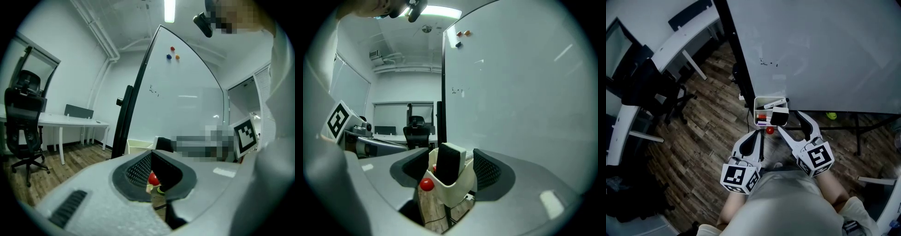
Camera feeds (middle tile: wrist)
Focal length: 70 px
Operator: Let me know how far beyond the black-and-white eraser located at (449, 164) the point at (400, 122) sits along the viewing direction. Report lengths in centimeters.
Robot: 182.6 centimetres.
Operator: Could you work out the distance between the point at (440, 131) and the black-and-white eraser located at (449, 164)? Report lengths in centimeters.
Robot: 15.4 centimetres.
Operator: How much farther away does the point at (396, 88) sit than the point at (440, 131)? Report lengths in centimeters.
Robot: 165.1 centimetres.
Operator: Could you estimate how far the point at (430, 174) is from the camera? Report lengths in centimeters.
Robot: 11.9 centimetres.
